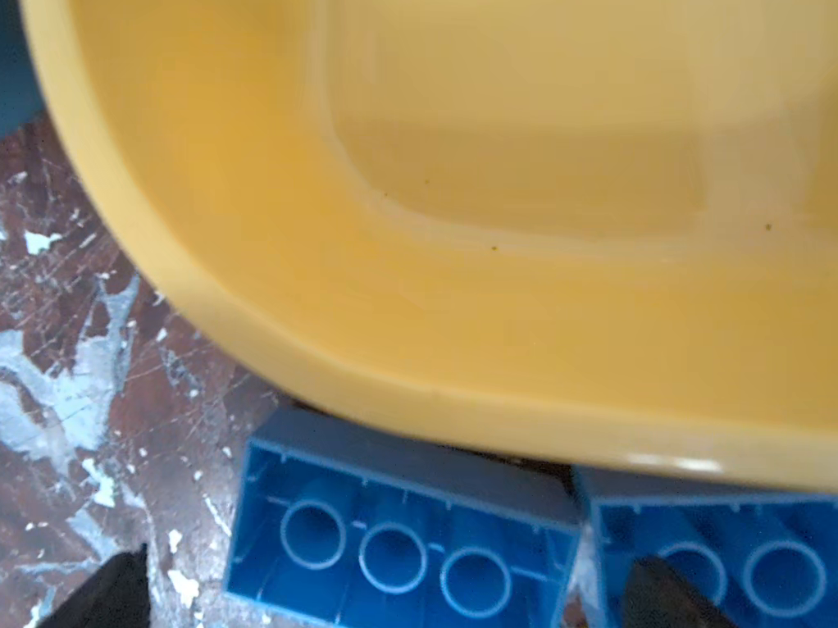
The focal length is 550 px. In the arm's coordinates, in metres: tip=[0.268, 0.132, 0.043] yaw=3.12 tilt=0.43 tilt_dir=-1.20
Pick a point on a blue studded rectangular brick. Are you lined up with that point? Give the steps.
Blue studded rectangular brick: pixel (407, 542)
Spot straight below the gripper: (384, 536)
Error right in the picture ~ 0.004 m
Error up in the picture ~ -0.003 m
Picture right, in the arm's axes = (cos(yaw), sin(yaw)) = (cos(3.12), sin(3.12)) = (-1.000, 0.022)
Picture up, in the arm's axes = (-sin(yaw), cos(yaw)) = (-0.022, -1.000)
Move = error right * picture right + error up * picture up = 0.004 * (-1.000, 0.022) + (-0.003) * (-0.022, -1.000) = (-0.004, 0.003) m
New position = tip + move = (0.268, 0.132) + (-0.004, 0.003) = (0.264, 0.135) m
Distance to move = sqrt((-0.004)**2 + 0.003**2) = 0.005 m
Lined up (within 0.02 m)? 0.005 < 0.02, so yes
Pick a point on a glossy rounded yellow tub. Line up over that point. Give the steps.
Glossy rounded yellow tub: pixel (630, 115)
Spot straight below the gripper: (384, 536)
Error right in the picture ~ 0.047 m
Error up in the picture ~ 0.077 m
Picture right, in the arm's axes = (cos(yaw), sin(yaw)) = (cos(3.12), sin(3.12)) = (-1.000, 0.022)
Picture up, in the arm's axes = (-sin(yaw), cos(yaw)) = (-0.022, -1.000)
Move = error right * picture right + error up * picture up = 0.047 * (-1.000, 0.022) + 0.077 * (-0.022, -1.000) = (-0.049, -0.076) m
New position = tip + move = (0.268, 0.132) + (-0.049, -0.076) = (0.219, 0.056) m
Distance to move = sqrt((-0.049)**2 + (-0.076)**2) = 0.090 m
Lined up before the move (within 0.02 m)? 0.090 >= 0.02, so no
